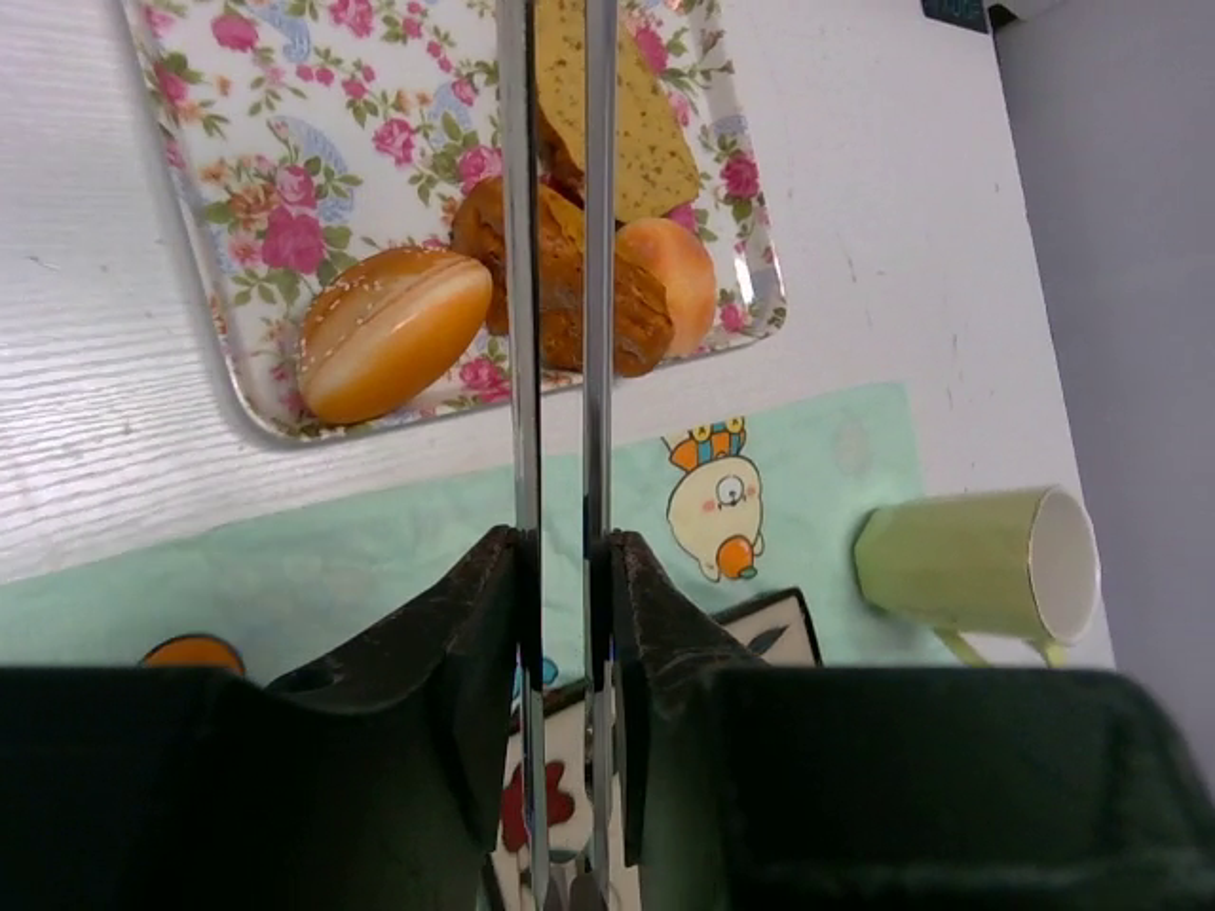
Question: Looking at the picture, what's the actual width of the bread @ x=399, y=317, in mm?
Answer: 47 mm

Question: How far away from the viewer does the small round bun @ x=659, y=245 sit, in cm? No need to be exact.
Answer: 34 cm

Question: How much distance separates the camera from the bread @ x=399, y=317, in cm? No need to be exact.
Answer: 25 cm

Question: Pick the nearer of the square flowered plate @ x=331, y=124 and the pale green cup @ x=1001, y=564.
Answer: the square flowered plate

